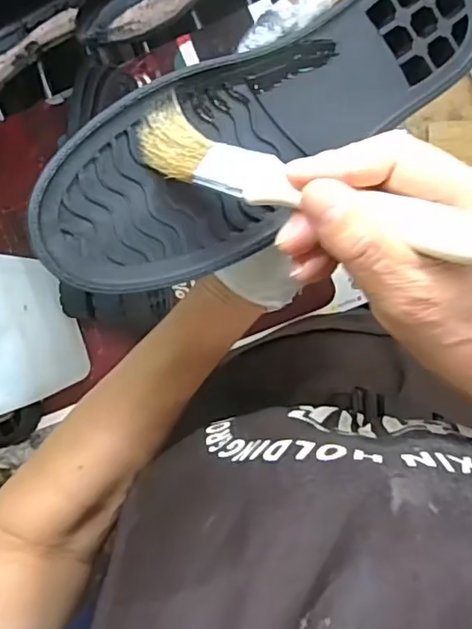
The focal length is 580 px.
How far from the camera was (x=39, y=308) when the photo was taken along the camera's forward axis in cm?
51.8

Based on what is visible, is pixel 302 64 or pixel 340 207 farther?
pixel 302 64

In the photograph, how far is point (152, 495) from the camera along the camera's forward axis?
0.905 ft

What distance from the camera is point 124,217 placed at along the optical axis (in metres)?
0.249

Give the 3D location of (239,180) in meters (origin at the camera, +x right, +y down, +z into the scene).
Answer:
(0.001, -0.056, 0.229)

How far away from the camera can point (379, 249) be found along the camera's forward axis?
0.203 m

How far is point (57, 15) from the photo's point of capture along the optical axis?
585 millimetres

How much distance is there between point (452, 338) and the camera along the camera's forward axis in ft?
0.736

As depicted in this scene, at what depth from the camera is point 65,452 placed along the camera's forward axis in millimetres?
340

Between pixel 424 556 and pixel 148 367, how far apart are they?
0.187m

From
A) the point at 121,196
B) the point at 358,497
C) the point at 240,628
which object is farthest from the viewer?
the point at 121,196

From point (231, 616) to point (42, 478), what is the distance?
6.90 inches

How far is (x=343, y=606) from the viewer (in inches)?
7.06

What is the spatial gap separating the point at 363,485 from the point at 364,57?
0.196 m

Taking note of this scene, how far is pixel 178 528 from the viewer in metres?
0.243

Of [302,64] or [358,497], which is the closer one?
[358,497]

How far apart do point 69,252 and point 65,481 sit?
0.155 metres

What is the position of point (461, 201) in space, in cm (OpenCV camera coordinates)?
(8.2, -4.3, 20.9)

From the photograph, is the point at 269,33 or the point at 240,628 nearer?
the point at 240,628

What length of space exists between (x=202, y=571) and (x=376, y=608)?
0.207ft

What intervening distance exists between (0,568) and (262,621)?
182 millimetres

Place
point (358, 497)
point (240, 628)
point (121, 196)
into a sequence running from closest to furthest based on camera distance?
point (240, 628)
point (358, 497)
point (121, 196)

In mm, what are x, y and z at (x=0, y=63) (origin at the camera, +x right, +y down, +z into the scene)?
(-261, -280, 601)
